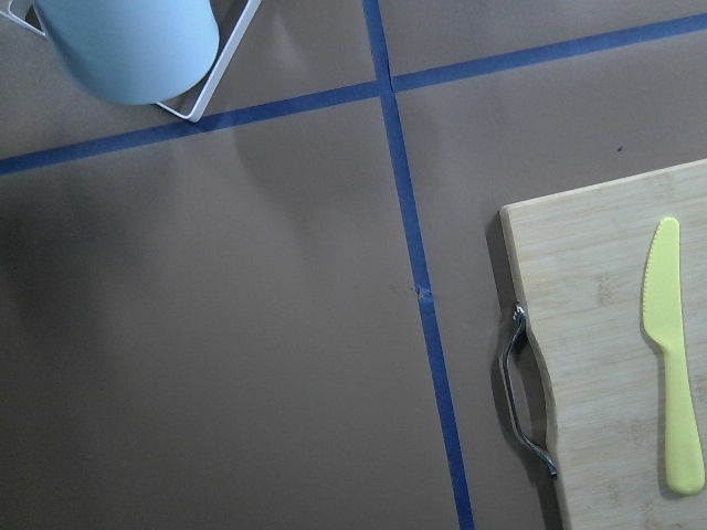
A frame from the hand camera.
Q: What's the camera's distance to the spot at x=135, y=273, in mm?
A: Roughly 338 mm from the viewpoint.
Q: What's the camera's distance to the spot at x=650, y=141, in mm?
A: Roughly 321 mm from the viewpoint.
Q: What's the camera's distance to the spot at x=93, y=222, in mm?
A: Roughly 336 mm from the viewpoint.
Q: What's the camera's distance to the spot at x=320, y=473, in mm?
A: Roughly 345 mm from the viewpoint.
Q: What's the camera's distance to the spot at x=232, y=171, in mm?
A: Roughly 331 mm from the viewpoint.
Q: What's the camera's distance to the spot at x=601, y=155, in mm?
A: Roughly 322 mm from the viewpoint.
